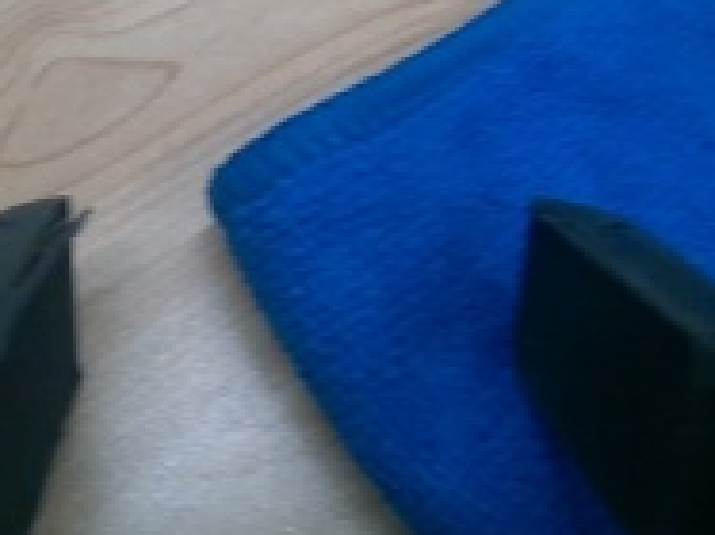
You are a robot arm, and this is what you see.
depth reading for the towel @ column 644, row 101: 0.115 meters.
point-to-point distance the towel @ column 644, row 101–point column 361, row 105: 0.039 meters.
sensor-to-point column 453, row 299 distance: 0.097 meters.
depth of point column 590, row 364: 0.084 meters.
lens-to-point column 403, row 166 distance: 0.100 meters.
